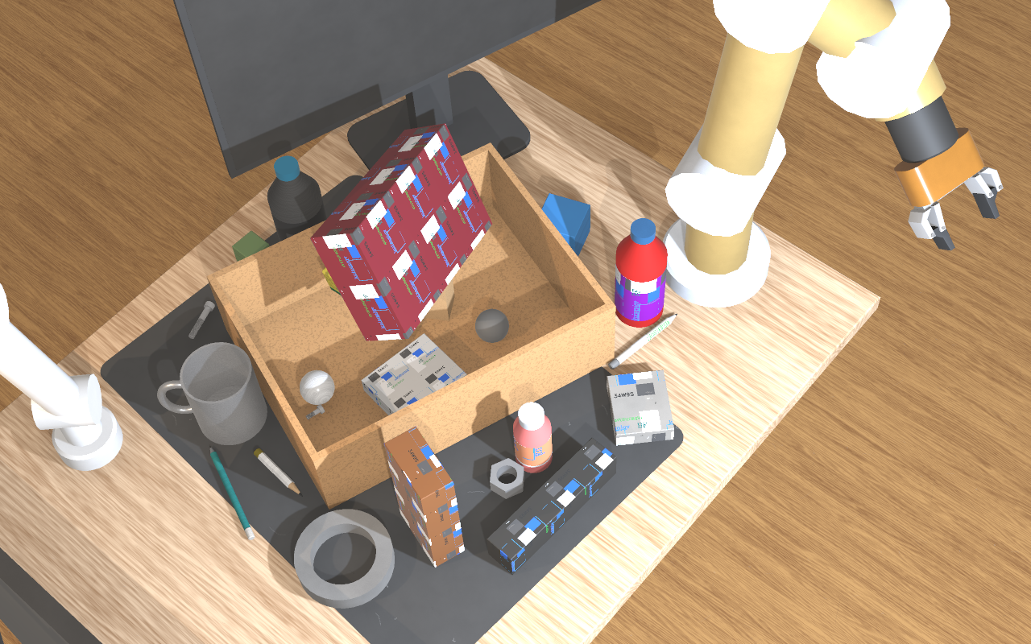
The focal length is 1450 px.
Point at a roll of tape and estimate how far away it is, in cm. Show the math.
Position in the image: (358, 588)
Opposite edges: (296, 573), (391, 544)
Size in the image = sqrt((391 - 296)**2 + (573 - 544)**2) = 99 px
Actual size ~ 11.2 cm
Distance from the camera = focal length * actual size / size in the image = 1450 * 11.2 / 99 = 164.0 cm
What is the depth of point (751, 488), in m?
2.70
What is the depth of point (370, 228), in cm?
163.8
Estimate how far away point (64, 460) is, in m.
1.76
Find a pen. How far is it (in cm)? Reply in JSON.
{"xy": [232, 494], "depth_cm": 173.3}
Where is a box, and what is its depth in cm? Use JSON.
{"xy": [425, 496], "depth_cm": 153.7}
